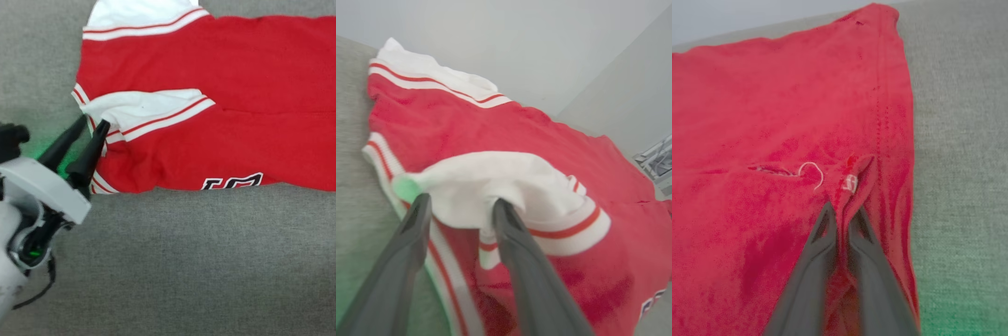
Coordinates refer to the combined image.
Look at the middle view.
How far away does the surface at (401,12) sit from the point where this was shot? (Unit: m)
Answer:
~0.297 m
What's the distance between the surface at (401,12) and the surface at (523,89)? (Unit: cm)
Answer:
~29.8 cm
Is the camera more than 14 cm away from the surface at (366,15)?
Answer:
yes
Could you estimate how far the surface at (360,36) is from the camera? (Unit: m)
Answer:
~0.294 m
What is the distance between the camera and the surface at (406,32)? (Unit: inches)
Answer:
~12.6 in
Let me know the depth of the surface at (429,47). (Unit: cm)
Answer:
~35.4 cm
